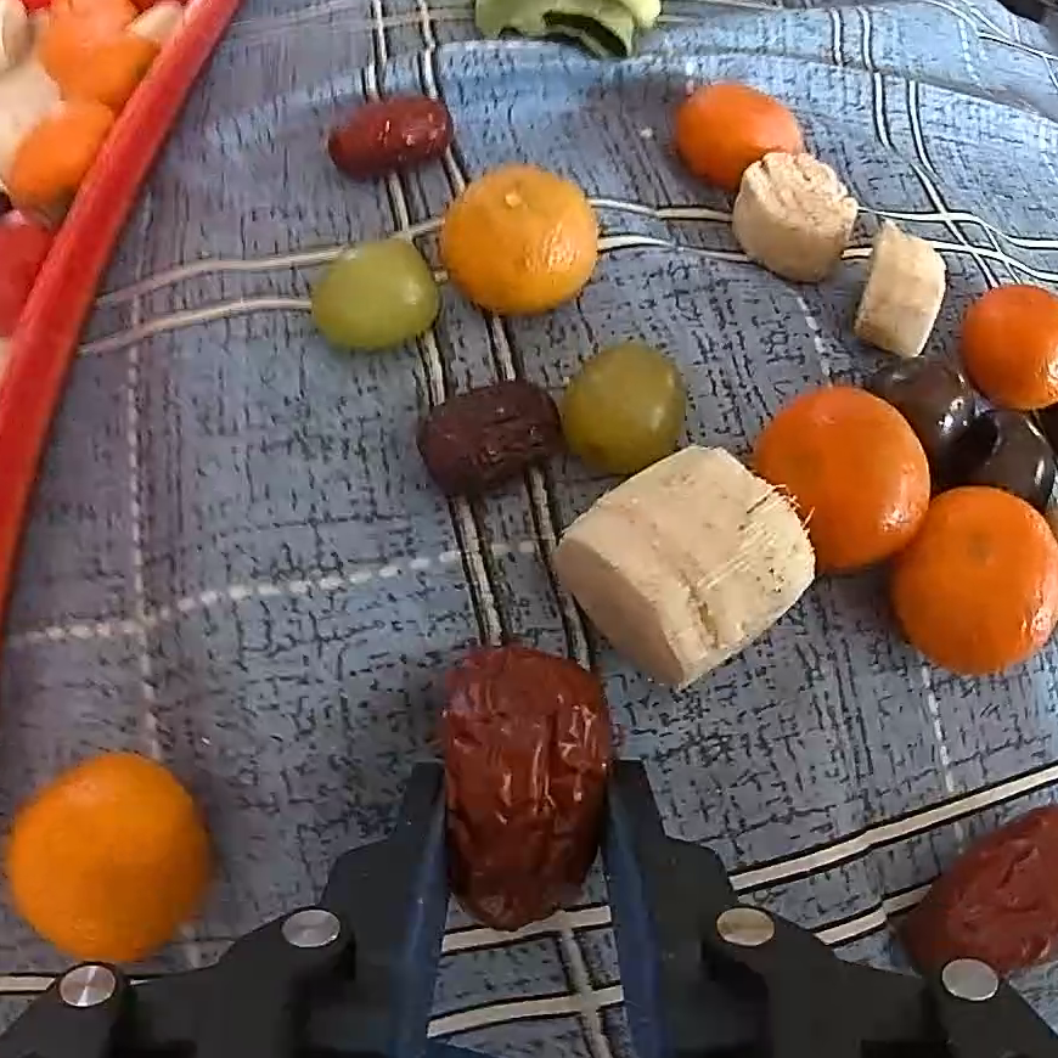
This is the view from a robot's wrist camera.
How far away from the viewer does the wrinkled dark red date at (524, 724) sit? Roughly is fine. Answer: 11 cm
Please, the length of the wrinkled dark red date at (524, 724)? Roughly is fine. Answer: 4 cm
Does the wrinkled dark red date at (524, 724) have a width larger than 5.1 cm? Answer: nope
